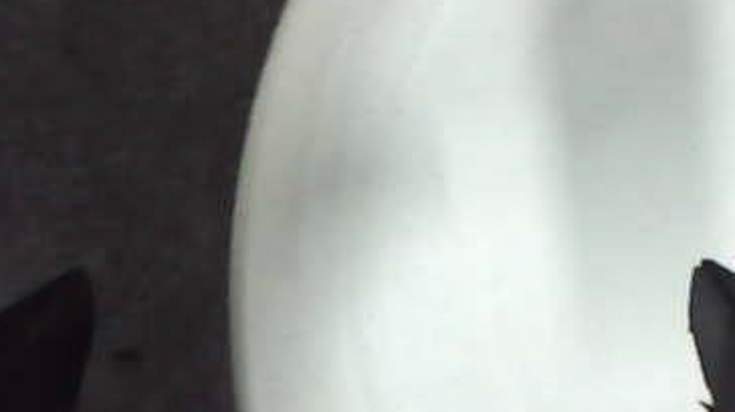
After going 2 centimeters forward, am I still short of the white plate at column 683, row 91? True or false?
true
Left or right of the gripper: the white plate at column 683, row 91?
right
